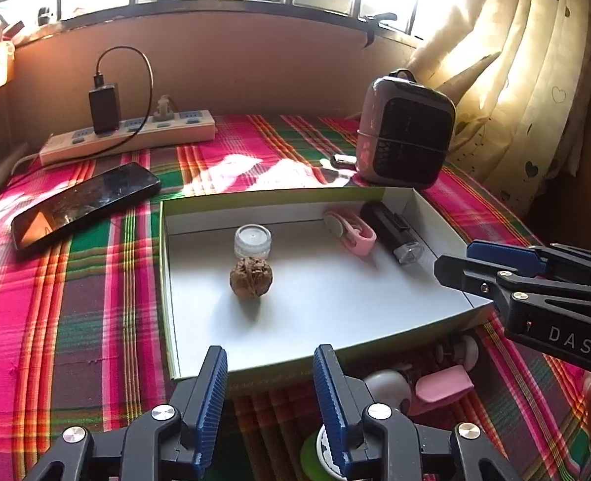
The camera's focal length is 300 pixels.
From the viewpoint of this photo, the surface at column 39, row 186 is 278 millimeters away.
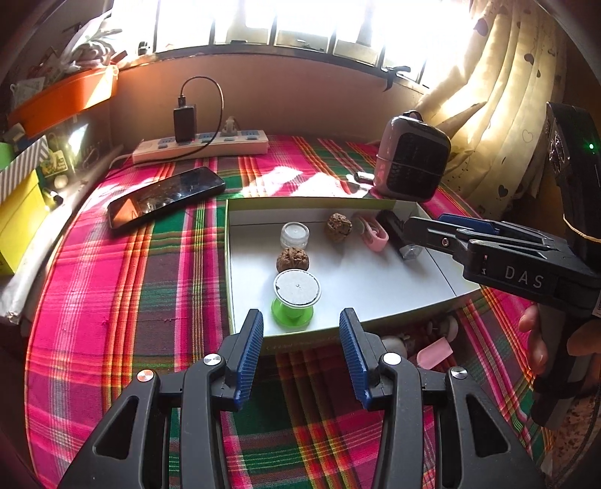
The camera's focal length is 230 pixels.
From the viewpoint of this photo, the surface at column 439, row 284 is 230 millimeters away.
